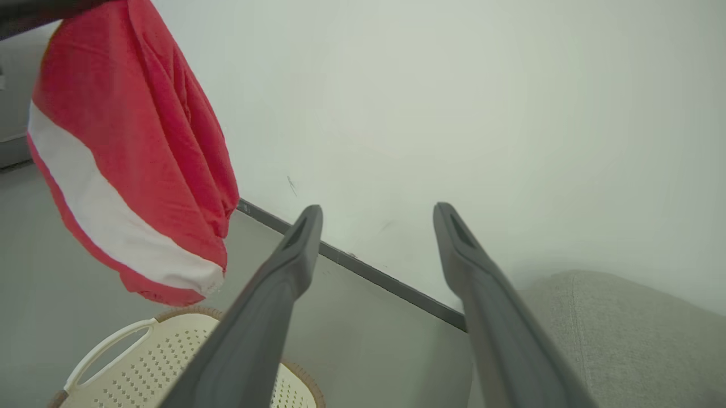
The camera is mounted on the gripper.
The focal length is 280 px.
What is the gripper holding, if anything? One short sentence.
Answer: The gripper isn't holding anything.
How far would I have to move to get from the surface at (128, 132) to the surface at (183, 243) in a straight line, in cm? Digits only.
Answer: 7.7
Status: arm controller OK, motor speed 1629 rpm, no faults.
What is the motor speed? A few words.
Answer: 1629 rpm
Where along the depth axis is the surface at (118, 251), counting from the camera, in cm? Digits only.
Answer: 17.3
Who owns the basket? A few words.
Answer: Can't tell from the photo.
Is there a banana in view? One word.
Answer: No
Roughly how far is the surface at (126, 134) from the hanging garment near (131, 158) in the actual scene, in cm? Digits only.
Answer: 1.5
